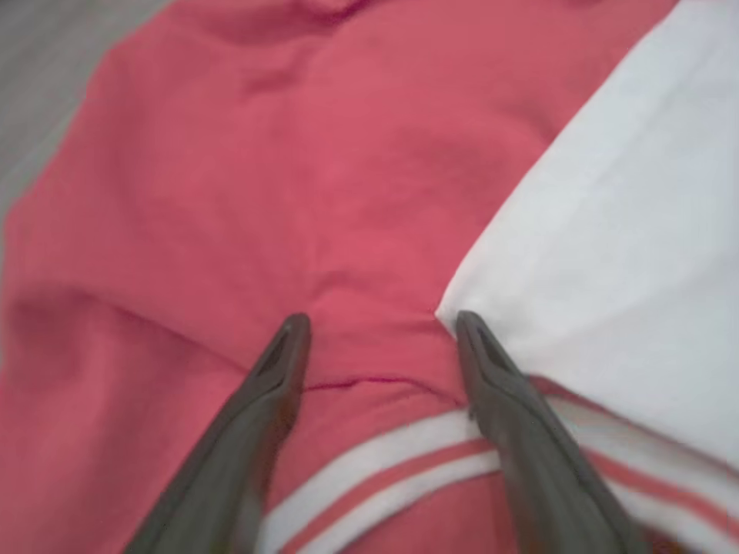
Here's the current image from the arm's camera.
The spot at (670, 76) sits 0.135 m from the camera.
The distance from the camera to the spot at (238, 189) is 0.133 m.
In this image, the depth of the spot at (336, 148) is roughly 0.136 m.
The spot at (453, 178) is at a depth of 0.123 m.
